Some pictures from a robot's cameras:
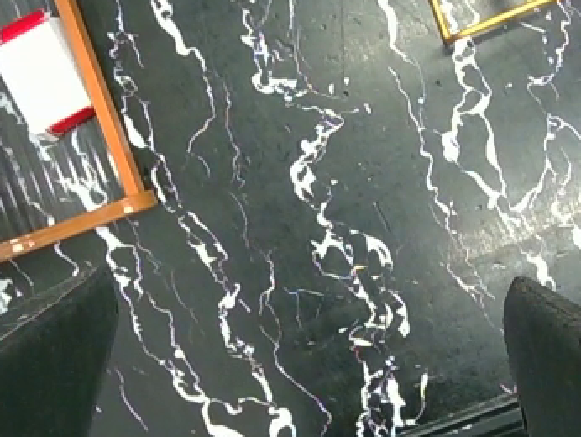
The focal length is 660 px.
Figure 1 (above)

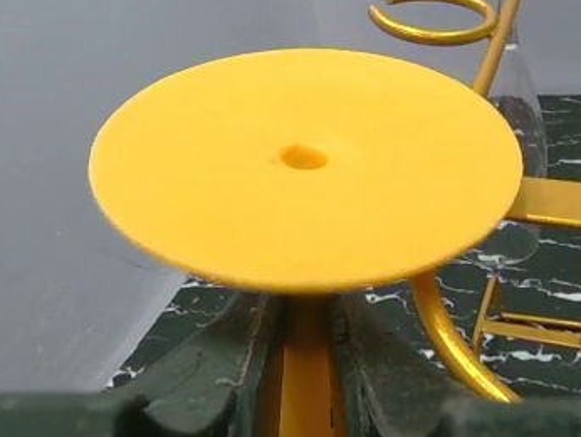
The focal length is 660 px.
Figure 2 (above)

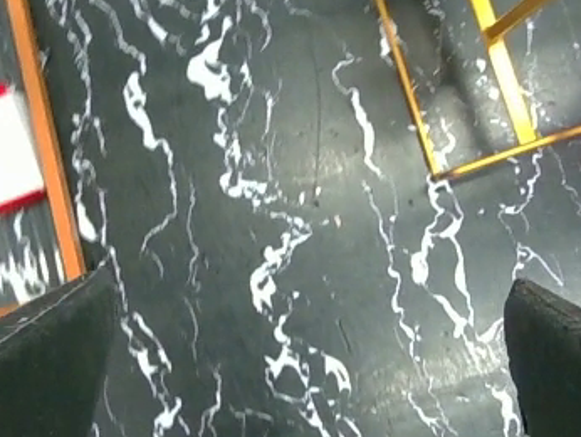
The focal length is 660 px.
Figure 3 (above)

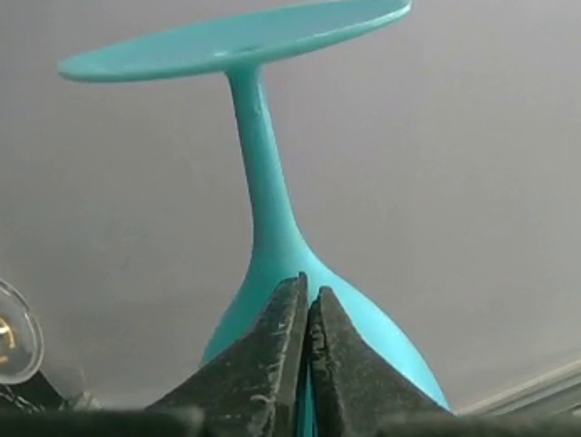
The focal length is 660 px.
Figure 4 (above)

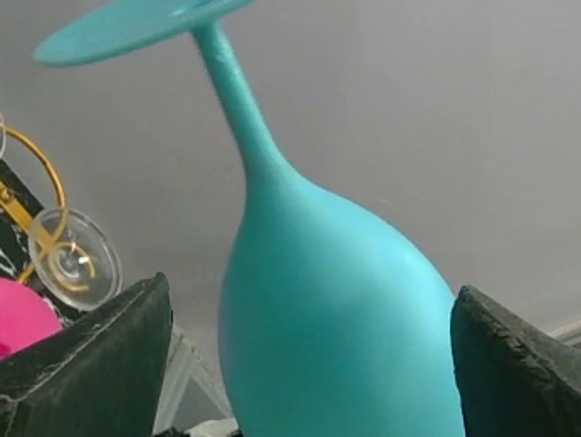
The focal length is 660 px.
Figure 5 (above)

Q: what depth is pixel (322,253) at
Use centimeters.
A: 17.1
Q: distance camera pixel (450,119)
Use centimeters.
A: 79.0
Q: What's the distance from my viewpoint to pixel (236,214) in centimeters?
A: 91.5
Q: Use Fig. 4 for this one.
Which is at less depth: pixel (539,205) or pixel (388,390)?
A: pixel (388,390)
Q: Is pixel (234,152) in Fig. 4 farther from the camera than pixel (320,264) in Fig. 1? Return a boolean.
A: True
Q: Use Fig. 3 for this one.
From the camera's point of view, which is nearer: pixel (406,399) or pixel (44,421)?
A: pixel (44,421)
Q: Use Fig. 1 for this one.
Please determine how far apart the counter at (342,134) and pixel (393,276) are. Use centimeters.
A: 10.8
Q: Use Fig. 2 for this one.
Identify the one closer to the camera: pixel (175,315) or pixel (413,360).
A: pixel (413,360)
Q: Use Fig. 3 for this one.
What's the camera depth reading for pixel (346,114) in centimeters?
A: 44.6
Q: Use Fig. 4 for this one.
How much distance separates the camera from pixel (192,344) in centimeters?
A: 93.5
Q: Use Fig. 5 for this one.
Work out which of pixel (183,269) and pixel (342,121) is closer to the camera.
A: pixel (342,121)
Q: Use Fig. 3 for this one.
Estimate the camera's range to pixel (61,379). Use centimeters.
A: 12.1
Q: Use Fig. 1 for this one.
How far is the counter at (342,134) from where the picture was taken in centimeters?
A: 46.1
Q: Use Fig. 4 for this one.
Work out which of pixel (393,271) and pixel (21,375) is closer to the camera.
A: pixel (21,375)
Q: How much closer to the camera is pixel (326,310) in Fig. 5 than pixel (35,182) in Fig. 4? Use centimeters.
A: 68.8
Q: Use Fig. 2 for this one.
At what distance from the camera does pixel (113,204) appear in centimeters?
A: 10.3
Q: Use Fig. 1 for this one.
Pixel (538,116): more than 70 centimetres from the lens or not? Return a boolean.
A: False
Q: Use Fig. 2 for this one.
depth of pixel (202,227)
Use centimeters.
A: 9.9
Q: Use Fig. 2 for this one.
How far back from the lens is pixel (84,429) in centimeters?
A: 4.0
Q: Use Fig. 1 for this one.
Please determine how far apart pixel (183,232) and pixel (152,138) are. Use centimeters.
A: 7.2
